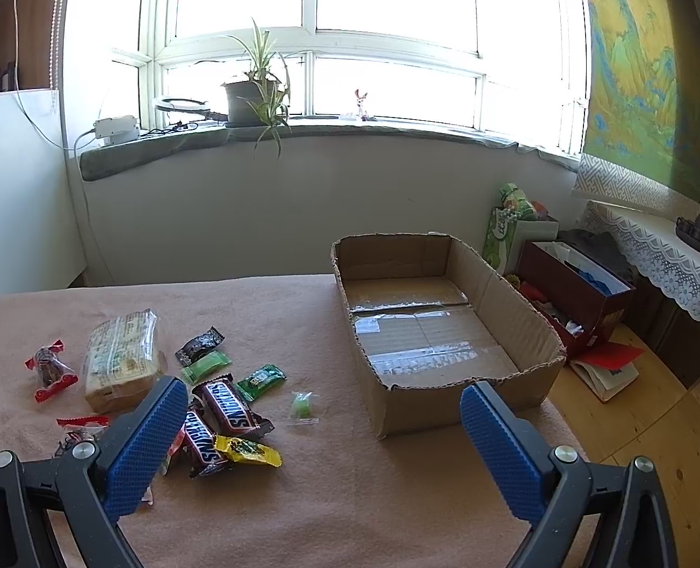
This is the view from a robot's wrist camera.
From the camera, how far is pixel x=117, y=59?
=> 78.6 cm
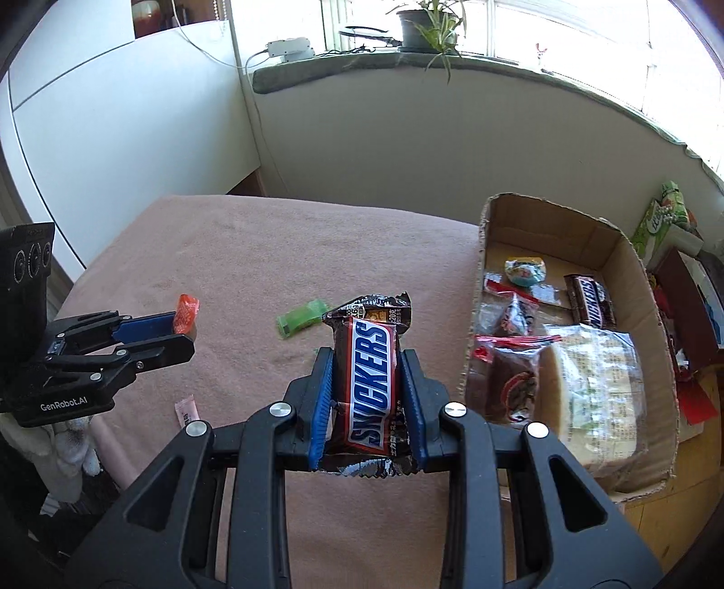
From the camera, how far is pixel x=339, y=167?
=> 73.2 cm
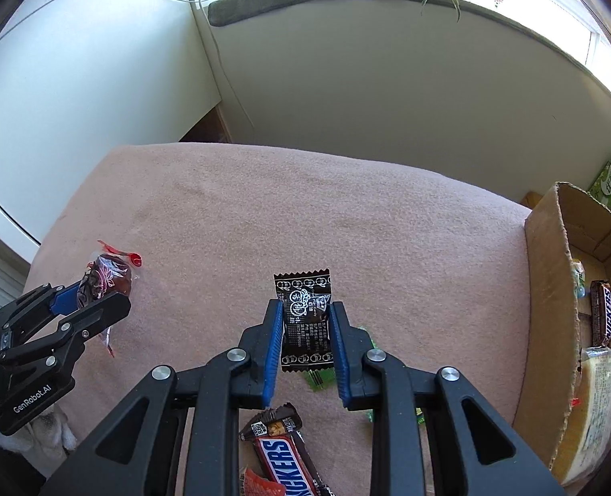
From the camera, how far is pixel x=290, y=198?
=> 21.9 cm
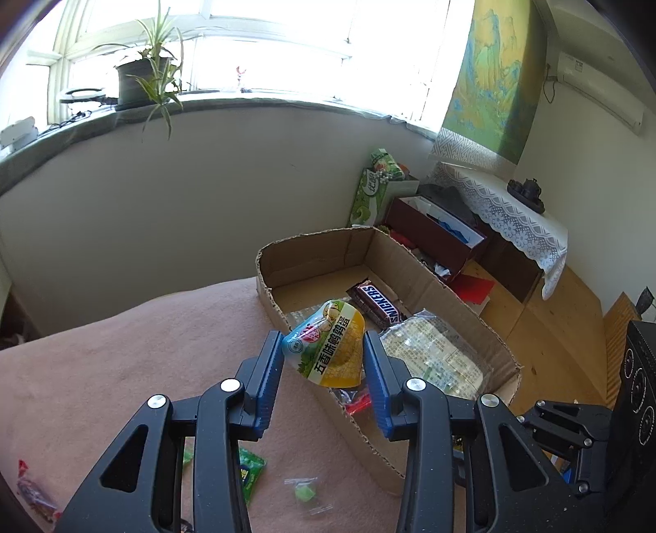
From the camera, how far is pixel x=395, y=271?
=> 31.2 cm
